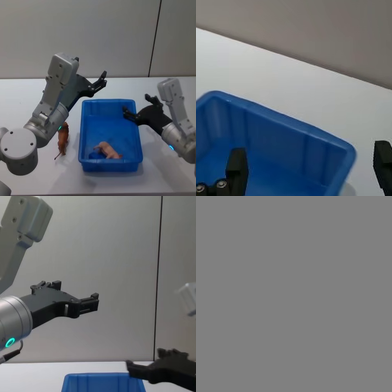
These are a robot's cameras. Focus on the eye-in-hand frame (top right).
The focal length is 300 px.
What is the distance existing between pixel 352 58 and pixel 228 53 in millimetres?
215

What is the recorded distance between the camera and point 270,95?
17.92 inches

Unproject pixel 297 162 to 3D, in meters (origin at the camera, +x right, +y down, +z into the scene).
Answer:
(0.004, 0.070, 0.335)

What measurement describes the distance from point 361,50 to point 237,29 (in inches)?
9.43

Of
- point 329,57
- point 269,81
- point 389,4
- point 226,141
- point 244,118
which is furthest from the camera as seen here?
point 329,57

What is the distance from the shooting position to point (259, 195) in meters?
0.328

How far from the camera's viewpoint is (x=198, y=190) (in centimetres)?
14.8

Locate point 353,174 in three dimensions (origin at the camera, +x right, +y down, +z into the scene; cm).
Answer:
(6.9, 8.8, 35.6)

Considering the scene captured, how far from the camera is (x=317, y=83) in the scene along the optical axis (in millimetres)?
482

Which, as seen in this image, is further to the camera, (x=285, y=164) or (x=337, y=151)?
(x=285, y=164)

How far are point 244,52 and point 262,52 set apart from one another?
0.107ft

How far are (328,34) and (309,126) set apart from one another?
22.2 cm

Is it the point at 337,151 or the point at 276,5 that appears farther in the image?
the point at 276,5

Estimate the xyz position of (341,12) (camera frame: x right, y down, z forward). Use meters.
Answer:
(0.071, -0.131, 0.451)

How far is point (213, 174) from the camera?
344 millimetres

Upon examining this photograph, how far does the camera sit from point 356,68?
1.628 feet

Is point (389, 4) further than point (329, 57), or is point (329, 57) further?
point (329, 57)

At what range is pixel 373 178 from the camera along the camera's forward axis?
1.154ft

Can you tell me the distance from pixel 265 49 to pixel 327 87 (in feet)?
0.502

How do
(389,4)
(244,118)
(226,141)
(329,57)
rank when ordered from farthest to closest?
(329,57) > (389,4) > (226,141) > (244,118)

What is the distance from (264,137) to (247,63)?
0.679 ft

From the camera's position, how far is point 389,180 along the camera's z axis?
0.495 ft

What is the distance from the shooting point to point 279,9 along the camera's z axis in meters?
0.499
